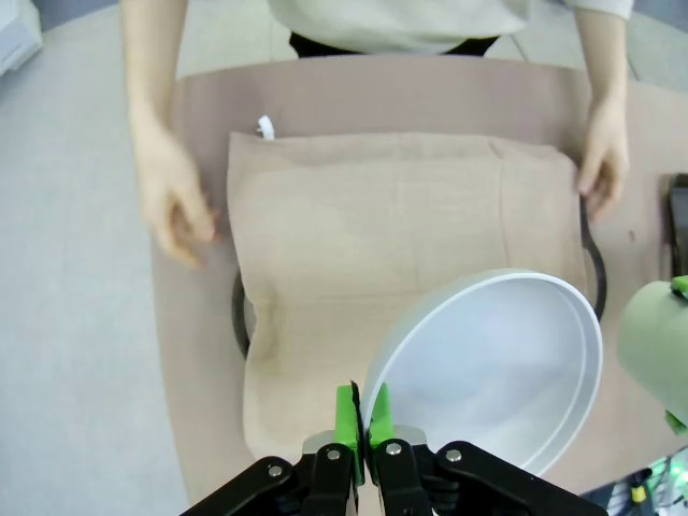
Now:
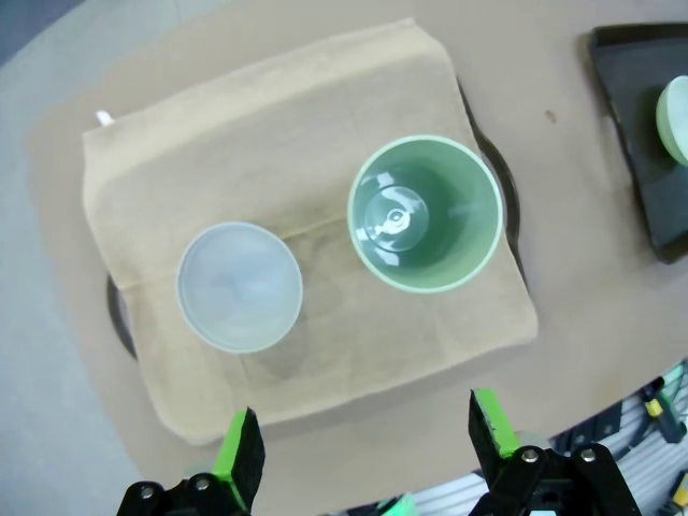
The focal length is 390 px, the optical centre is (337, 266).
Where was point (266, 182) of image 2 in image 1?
[418, 240]
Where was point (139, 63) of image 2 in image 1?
[314, 92]
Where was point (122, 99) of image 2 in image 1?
[290, 119]
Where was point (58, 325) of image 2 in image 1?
[153, 319]
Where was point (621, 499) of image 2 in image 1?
on the gripper
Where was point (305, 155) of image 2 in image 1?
[455, 226]
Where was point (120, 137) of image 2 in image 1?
[278, 153]
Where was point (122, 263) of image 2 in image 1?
[254, 277]
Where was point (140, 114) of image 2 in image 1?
[308, 140]
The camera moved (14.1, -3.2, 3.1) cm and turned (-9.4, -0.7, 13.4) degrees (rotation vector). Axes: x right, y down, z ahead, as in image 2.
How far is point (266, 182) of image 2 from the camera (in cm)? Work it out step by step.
Match in image 1: (418, 240)
Lens distortion: small
With the camera's turn undone = (418, 240) rotated by (9.4, 0.7, -13.4) degrees = (409, 155)
Shift in x = 409 - 266 = 143 px
Pixels from centre = 409 - 337 = 72 px
Depth = (focal length × move right - pixels from centre × move ahead) / shift = (390 × 14.1 - 72 × 3.1) / 143 = (5499 - 223.2) / 143 = 5275.8 / 143 = 36.9 cm
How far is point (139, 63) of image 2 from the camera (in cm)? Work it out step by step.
Match in image 1: (314, 92)
Lens distortion: too large to triangulate
Estimated depth ≈ 34.7 cm
